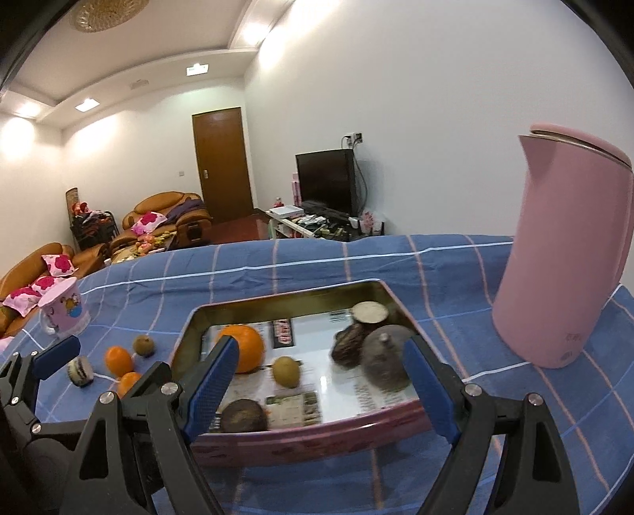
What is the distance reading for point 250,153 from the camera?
387.3cm

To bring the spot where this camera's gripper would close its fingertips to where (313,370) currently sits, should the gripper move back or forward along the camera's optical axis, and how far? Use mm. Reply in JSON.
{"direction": "forward", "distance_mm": 75}

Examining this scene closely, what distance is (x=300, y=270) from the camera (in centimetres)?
29.5

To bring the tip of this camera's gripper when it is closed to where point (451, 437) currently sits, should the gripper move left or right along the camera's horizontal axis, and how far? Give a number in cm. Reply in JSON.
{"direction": "right", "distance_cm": 4.2}

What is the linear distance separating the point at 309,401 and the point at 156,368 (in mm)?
118

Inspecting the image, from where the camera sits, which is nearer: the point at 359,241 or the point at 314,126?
the point at 359,241

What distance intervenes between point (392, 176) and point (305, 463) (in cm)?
142.9

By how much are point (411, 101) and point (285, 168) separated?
1.96 m

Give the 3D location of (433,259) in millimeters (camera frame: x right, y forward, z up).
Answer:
(140, 278, 17)

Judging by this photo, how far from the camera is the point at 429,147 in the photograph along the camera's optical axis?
1.00 meters

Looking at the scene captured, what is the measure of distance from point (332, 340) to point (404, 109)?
1312 mm

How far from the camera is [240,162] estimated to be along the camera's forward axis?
385.0cm

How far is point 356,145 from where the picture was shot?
4.879 feet

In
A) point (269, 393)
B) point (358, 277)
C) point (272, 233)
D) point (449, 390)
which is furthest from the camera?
point (272, 233)

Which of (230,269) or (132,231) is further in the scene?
(132,231)

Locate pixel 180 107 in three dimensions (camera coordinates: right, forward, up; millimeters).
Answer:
(-2368, 2934, 2826)

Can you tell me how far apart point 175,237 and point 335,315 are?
92.25 inches

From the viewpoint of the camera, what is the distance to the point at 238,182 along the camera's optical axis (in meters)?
3.97

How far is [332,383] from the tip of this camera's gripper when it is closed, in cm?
8.2

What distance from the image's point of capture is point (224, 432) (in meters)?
0.13

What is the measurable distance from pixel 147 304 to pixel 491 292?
48.6cm

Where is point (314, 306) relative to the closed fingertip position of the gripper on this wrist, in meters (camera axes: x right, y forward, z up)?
(-0.007, 0.126, 0.001)

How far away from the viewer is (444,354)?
0.651ft

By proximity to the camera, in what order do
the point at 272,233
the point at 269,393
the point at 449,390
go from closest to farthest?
the point at 449,390, the point at 269,393, the point at 272,233

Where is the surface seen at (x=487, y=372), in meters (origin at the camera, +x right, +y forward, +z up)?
(0.149, 0.166, -0.089)

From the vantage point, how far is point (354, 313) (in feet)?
0.73

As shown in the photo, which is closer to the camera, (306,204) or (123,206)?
(306,204)
